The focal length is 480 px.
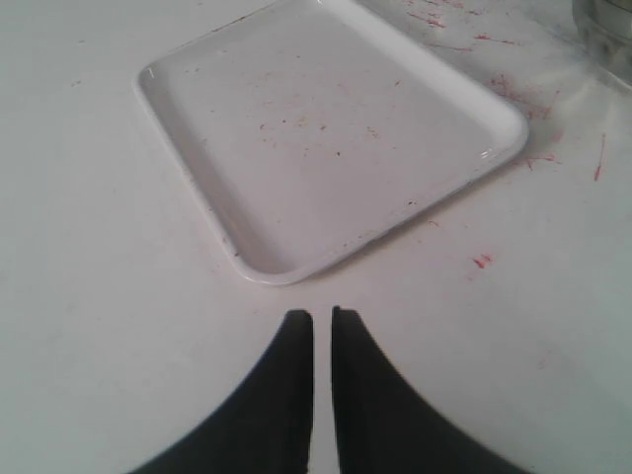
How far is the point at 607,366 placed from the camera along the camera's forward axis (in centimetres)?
26.9

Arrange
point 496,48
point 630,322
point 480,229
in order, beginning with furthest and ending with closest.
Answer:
point 496,48, point 480,229, point 630,322

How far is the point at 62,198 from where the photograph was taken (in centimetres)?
41.6

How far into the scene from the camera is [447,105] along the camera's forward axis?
1.375ft

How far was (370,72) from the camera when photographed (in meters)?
0.46

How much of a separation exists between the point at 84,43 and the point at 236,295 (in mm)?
410

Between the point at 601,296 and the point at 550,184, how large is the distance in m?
0.10

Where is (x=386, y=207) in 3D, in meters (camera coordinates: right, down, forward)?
(0.054, -0.005, 0.363)

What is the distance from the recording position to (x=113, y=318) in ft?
1.10

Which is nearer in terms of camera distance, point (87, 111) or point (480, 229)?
point (480, 229)

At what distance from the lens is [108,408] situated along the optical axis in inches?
11.45

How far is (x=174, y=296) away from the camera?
0.34m

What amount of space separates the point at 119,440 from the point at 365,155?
26.3cm

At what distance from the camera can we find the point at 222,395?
29.3 centimetres

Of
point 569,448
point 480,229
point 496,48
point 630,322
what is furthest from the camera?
point 496,48

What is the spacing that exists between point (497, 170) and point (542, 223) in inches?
2.20

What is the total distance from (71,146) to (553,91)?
1.425 ft

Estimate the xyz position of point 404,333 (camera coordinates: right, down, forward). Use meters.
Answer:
(0.055, 0.072, 0.298)

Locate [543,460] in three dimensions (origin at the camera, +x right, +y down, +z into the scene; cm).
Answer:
(11.3, 12.1, 24.1)

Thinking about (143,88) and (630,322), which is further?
(143,88)

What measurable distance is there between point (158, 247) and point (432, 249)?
0.20 metres

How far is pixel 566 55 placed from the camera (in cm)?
44.6

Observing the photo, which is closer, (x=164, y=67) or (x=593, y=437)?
(x=593, y=437)
